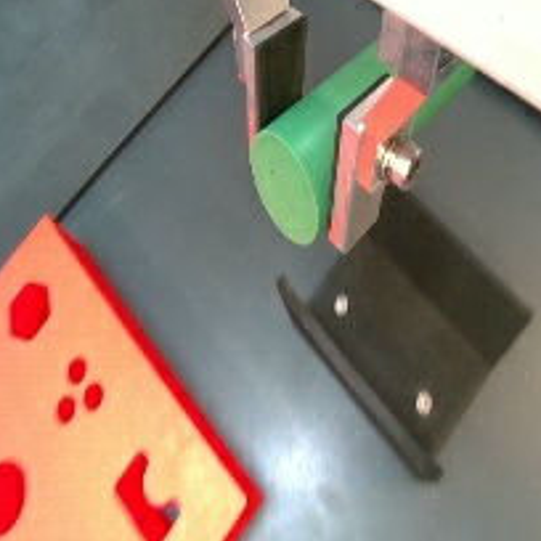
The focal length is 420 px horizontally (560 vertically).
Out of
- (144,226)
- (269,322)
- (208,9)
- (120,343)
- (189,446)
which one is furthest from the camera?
(208,9)

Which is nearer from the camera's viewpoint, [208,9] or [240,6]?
[240,6]

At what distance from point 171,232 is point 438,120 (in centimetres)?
23.7

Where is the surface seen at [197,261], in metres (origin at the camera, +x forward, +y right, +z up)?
(0.349, -0.061, 0.006)

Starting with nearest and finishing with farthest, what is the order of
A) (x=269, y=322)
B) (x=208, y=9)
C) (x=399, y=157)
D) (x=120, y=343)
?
(x=399, y=157) → (x=120, y=343) → (x=269, y=322) → (x=208, y=9)

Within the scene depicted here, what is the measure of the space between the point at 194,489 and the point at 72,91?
0.898 feet

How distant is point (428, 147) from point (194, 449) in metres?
0.249

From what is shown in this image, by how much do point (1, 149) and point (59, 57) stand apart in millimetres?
76

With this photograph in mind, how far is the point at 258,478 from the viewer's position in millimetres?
295

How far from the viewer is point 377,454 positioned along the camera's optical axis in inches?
11.15

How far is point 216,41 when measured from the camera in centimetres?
40.3

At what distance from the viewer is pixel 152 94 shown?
1.274ft

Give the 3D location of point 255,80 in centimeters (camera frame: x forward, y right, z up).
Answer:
(13.8, -0.5, 4.7)

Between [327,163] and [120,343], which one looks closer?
[327,163]

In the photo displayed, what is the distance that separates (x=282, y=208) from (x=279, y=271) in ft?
0.592

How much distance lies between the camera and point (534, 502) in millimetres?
257

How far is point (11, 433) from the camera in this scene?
0.939 feet

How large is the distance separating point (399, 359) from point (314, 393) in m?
0.063

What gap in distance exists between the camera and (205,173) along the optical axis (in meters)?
0.369

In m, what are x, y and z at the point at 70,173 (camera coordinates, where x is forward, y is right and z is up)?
(0.377, -0.180, 0.065)

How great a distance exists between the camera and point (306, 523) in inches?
11.07

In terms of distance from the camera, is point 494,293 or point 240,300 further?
point 240,300

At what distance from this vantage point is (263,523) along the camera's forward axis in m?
0.287
